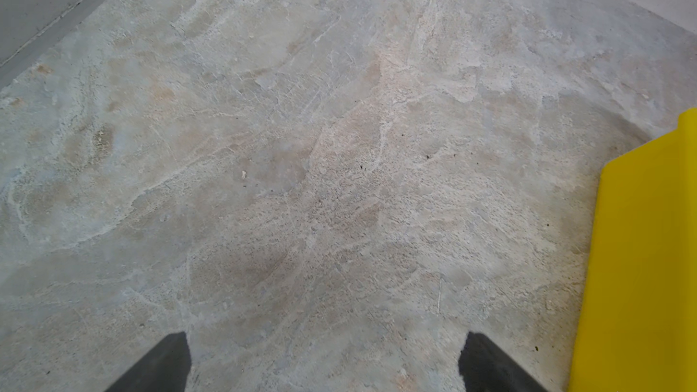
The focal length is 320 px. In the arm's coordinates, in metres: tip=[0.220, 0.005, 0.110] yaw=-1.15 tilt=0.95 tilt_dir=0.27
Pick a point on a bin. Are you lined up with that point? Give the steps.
Bin: pixel (688, 360)
Spot straight below the gripper: (292, 333)
Offset right in the picture ≈ 0.193 m
Offset up in the picture ≈ -0.013 m
Picture right, in the arm's axes = (cos(yaw), sin(yaw)) = (cos(-1.15), sin(-1.15)) = (0.408, -0.913)
Picture up, in the arm's axes = (-sin(yaw), cos(yaw)) = (0.913, 0.408)
Move = offset right × picture right + offset up × picture up = 0.193 × (0.408, -0.913) + (-0.013) × (0.913, 0.408) = (0.067, -0.182) m
Target = tip + move = (0.220, 0.005) + (0.067, -0.182) = (0.287, -0.177) m
Length of the move = √(0.067² + (-0.182)²) = 0.194 m
Lined up (within 0.02 m)? 0.194 ≥ 0.02, so no
